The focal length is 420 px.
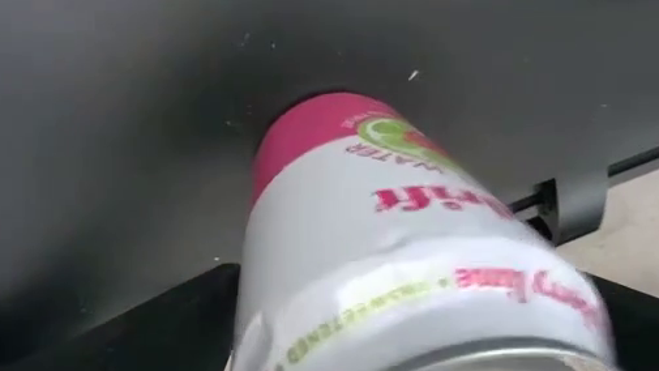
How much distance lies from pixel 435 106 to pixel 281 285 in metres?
0.111

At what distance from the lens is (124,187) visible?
167mm

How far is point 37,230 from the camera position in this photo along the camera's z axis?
17.5 centimetres

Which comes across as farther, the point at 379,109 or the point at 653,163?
the point at 653,163

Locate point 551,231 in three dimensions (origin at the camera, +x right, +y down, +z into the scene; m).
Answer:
(0.101, 0.021, 0.186)

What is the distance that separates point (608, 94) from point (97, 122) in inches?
7.53

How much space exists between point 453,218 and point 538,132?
0.384ft

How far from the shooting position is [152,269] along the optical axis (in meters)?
0.184

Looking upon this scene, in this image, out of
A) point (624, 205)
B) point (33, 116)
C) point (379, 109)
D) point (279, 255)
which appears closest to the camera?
point (279, 255)

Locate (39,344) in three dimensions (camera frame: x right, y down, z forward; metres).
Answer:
(-0.135, 0.074, 0.198)

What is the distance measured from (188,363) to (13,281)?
153 millimetres

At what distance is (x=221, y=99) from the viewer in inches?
6.05

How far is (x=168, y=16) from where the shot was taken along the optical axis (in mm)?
142

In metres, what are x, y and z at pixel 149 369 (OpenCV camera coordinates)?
(-0.029, 0.029, 0.067)

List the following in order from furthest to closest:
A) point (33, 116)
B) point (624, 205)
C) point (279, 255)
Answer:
1. point (624, 205)
2. point (33, 116)
3. point (279, 255)

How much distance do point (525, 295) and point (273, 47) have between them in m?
0.118

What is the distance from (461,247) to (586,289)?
24 mm

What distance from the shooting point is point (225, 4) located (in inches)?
5.54

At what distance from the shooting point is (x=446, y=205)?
73 millimetres

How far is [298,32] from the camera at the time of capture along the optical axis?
0.476 feet

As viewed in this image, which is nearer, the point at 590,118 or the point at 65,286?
the point at 590,118

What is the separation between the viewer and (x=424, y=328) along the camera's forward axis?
5.5cm
